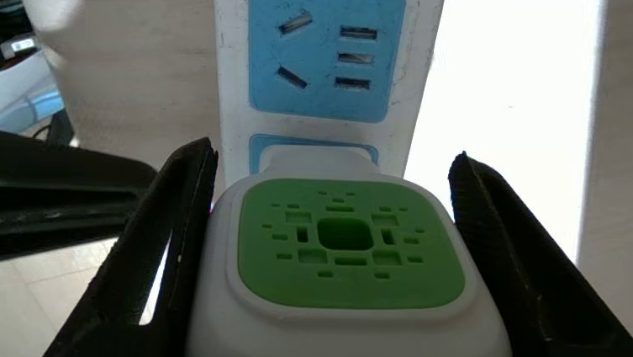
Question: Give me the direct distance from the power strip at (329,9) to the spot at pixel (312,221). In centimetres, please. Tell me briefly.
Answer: They're about 5 centimetres apart.

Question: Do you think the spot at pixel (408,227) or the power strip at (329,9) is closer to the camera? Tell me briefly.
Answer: The spot at pixel (408,227) is nearer the lens.

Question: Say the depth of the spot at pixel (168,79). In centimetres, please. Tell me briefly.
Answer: It's roughly 20 centimetres from the lens.

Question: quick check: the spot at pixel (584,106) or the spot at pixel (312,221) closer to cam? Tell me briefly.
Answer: The closer one is the spot at pixel (312,221).

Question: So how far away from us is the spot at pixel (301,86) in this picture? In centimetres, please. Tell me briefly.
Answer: Maybe 13 centimetres.

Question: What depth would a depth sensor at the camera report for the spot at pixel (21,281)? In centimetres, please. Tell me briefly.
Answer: It's 119 centimetres away.

